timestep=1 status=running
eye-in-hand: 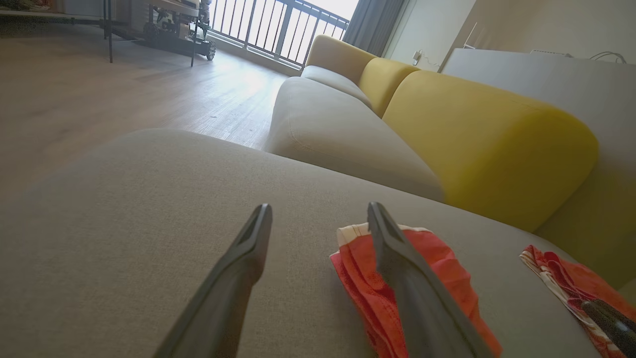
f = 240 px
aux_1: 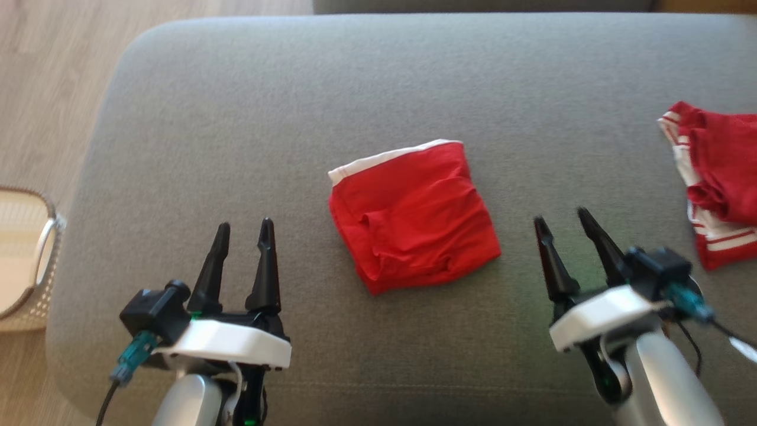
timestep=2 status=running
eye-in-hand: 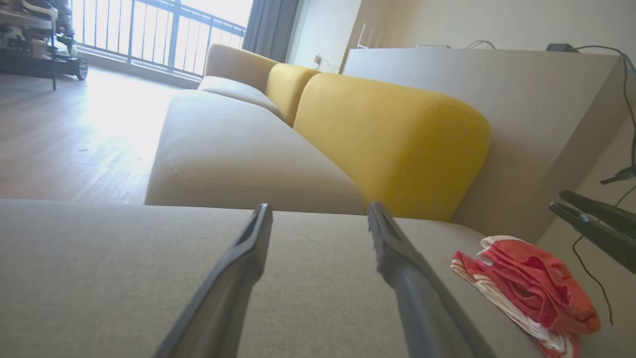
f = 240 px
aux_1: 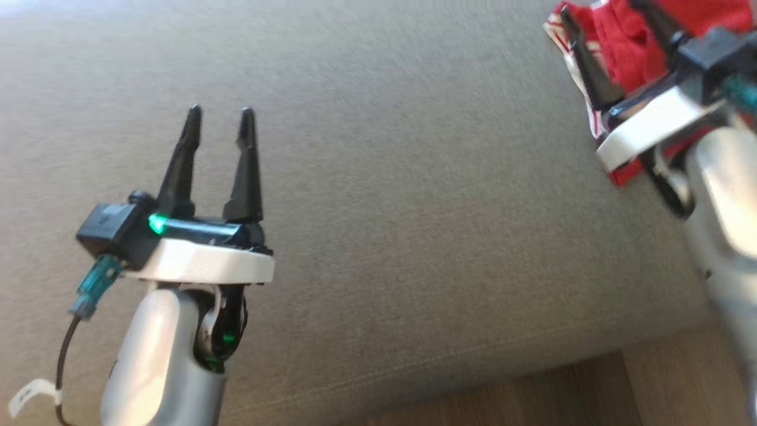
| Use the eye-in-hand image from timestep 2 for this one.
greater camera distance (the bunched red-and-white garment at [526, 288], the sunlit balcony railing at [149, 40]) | sunlit balcony railing |
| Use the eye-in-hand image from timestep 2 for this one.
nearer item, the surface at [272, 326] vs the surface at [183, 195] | surface at [272, 326] |
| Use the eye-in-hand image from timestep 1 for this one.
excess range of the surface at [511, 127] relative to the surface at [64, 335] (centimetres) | 53.4 |
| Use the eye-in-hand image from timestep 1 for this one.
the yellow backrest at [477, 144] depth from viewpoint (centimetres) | 75.8 |
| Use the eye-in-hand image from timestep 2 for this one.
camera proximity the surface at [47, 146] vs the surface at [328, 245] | surface at [328, 245] |
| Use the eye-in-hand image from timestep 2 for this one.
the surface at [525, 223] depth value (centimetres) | 68.3 |
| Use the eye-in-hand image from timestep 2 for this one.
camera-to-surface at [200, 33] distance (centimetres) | 265.1 |
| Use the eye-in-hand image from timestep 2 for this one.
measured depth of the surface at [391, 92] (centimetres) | 80.9 |
